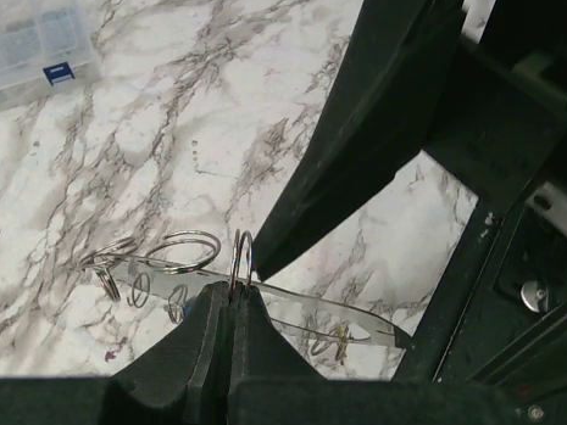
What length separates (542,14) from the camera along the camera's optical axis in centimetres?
12.9

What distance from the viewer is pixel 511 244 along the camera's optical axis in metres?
0.44

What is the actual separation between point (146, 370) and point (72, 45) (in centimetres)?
51.0

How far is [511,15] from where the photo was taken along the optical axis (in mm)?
136

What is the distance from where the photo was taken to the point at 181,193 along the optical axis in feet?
1.52

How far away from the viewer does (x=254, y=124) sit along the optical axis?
506 mm

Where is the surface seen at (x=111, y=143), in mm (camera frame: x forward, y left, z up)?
(490, 179, 72)

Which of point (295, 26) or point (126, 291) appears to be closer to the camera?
point (126, 291)

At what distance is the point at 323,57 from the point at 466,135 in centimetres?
42.5

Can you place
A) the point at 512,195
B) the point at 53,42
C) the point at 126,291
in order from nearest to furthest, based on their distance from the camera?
1. the point at 512,195
2. the point at 126,291
3. the point at 53,42

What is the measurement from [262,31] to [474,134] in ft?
1.53

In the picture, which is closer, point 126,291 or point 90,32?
point 126,291

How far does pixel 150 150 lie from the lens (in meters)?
0.49

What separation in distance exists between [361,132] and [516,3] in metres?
0.05

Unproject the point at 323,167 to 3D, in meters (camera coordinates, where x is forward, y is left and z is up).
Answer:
(0.137, -0.011, 0.013)

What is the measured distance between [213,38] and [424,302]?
378 millimetres

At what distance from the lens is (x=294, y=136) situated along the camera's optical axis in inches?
19.66

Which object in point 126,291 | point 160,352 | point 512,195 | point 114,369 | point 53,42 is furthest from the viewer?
point 53,42

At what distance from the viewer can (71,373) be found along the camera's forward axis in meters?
0.38

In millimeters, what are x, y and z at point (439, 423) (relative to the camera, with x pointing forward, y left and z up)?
(31, -10, -14)

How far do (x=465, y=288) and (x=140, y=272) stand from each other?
290 millimetres

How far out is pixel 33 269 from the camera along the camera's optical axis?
0.42 meters
